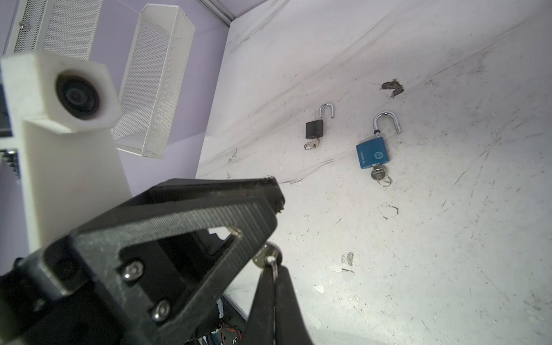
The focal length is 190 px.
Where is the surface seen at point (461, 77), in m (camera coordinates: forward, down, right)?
(0.238, -0.103, 0.233)

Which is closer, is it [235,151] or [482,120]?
[482,120]

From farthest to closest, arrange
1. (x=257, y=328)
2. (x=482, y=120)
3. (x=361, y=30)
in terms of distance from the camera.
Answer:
1. (x=361, y=30)
2. (x=482, y=120)
3. (x=257, y=328)

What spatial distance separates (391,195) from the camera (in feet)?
0.872

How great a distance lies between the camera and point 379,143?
275mm

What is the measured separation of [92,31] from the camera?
36.8 cm

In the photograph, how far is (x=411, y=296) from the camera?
23.4cm

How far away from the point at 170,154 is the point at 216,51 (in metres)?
0.361

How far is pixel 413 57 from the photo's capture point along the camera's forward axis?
27.7 centimetres

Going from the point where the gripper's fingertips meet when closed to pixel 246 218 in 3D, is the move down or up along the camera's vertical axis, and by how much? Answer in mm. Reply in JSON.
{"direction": "up", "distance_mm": 31}

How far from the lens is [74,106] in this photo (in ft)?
0.299

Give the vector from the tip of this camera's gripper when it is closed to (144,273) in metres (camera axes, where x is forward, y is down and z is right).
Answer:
(-0.011, -0.008, -0.054)

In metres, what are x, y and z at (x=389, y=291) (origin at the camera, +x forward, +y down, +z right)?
(0.248, 0.150, 0.150)

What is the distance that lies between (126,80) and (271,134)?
15.42 inches

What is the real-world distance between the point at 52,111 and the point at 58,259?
0.189ft

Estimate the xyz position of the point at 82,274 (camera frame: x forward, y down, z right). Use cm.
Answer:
(7.5, 3.9, -7.4)

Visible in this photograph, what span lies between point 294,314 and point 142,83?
60.7 cm

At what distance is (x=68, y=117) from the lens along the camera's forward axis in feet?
0.287

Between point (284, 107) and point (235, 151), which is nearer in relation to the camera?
point (284, 107)

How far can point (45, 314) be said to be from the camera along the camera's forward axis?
0.072m

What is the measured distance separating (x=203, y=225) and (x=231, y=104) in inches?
20.91

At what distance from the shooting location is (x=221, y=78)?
2.059 ft

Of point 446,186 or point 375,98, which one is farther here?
point 375,98

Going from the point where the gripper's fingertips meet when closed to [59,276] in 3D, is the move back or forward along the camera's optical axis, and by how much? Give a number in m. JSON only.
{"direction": "back", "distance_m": 0.023}

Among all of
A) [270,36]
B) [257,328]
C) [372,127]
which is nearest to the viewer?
[257,328]

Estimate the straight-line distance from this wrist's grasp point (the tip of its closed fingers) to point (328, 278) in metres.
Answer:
0.251

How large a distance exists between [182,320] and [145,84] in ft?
1.888
